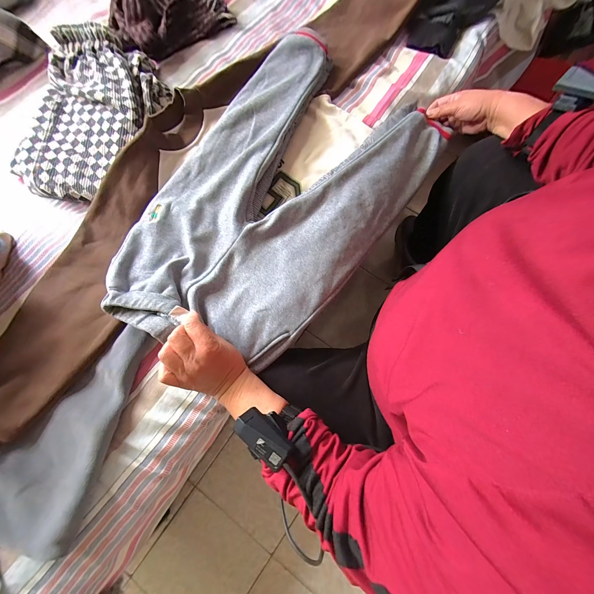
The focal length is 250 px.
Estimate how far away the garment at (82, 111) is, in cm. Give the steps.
Endpoints: (140, 51), (29, 188)
Real size ≈ 33.5 cm
Size in the image = √((140 - 29)² + (188 - 51)²) = 176 px
Distance from the camera = focal length × real size / size in the image = 250 × 33.5 / 176 = 47.6 cm
